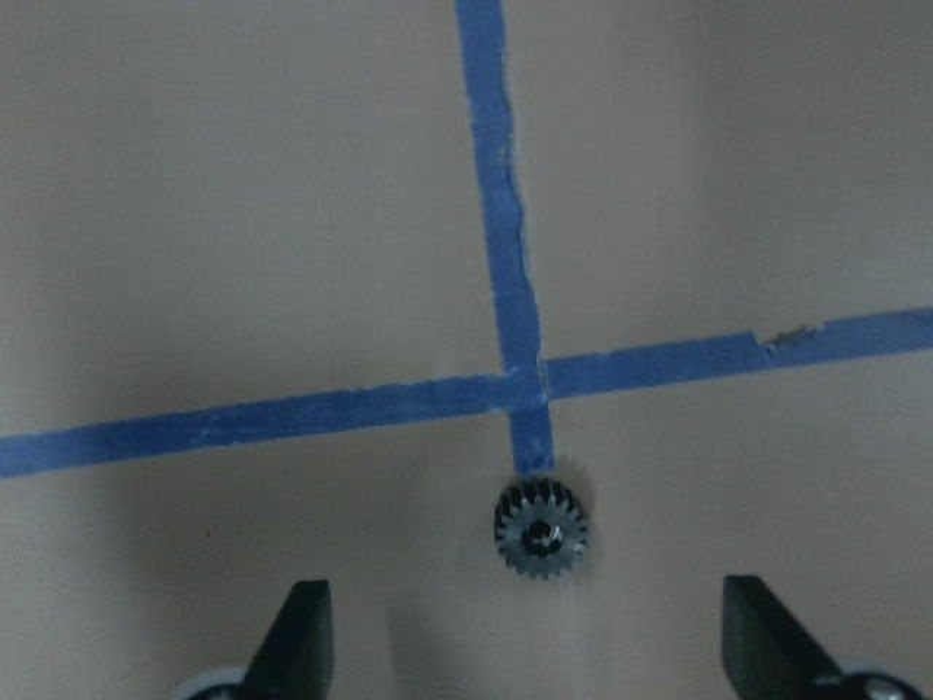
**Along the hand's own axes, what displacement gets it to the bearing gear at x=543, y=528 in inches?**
right by 0.2, up by 0.6, forward by 0.2

